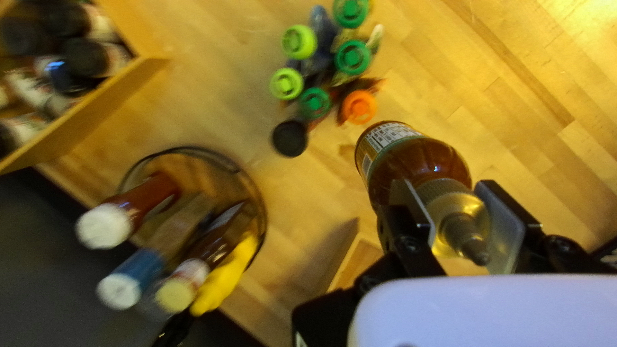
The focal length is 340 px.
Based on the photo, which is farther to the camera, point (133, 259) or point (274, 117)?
point (274, 117)

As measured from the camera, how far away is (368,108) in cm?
33.0

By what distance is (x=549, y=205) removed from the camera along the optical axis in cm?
49.4

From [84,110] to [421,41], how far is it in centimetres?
46.2

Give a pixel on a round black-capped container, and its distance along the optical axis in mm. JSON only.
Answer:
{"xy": [289, 138], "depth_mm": 402}

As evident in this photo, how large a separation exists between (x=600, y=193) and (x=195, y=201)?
58.3cm

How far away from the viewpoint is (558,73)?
434 millimetres

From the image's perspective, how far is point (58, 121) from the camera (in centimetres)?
45.0

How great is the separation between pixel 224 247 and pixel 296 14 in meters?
0.321

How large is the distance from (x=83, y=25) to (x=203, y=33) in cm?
14.6

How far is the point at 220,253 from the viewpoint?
42.1 cm

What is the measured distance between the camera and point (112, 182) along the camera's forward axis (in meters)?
0.586

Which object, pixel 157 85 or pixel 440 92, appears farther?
pixel 157 85

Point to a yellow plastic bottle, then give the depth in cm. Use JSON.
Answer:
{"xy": [224, 276], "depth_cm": 45.6}

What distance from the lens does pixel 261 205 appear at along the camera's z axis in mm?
544

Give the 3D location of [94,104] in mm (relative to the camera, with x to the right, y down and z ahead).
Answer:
(-292, -104, 463)

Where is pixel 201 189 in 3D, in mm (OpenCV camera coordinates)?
(-168, 15, 538)

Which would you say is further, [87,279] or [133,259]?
[87,279]

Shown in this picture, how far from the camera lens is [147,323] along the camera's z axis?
2.338 ft
